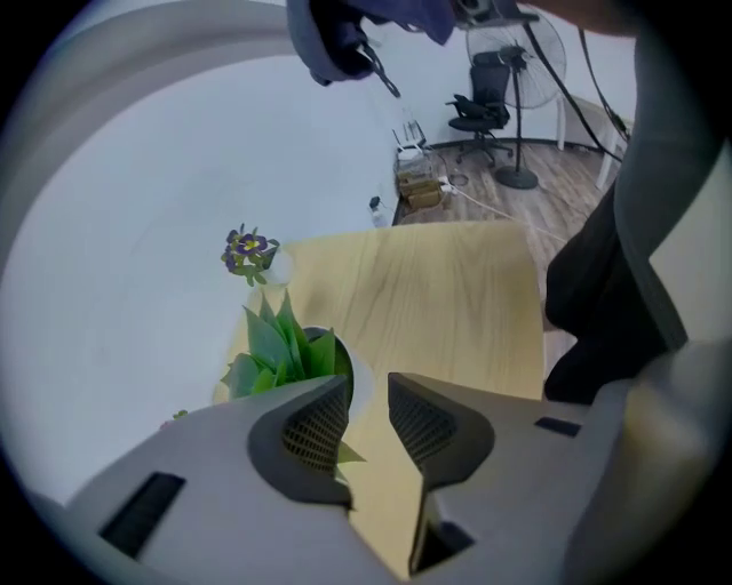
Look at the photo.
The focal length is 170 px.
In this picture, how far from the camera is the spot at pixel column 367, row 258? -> Roughly 330 mm from the viewpoint.
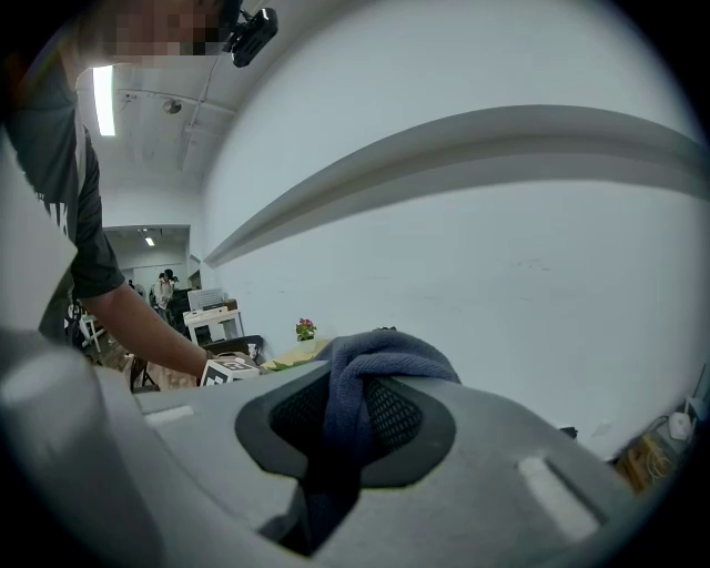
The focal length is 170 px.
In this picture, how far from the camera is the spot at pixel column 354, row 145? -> Roughly 462 mm from the viewpoint.
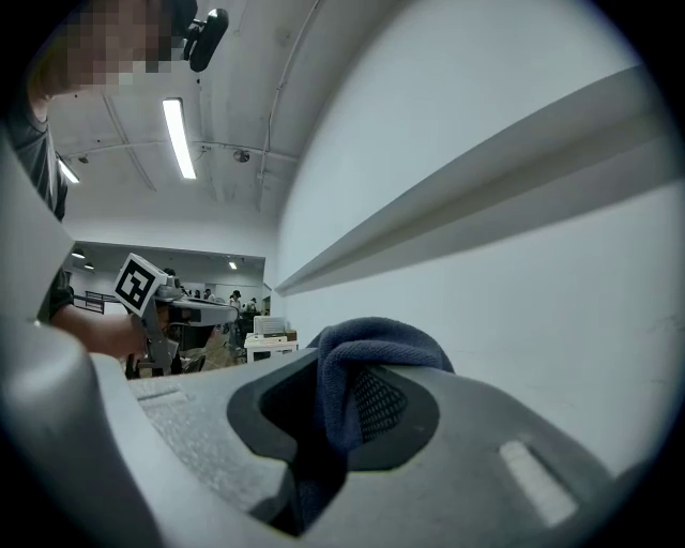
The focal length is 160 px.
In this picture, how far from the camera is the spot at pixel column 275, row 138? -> Roughly 1561 mm from the viewpoint.
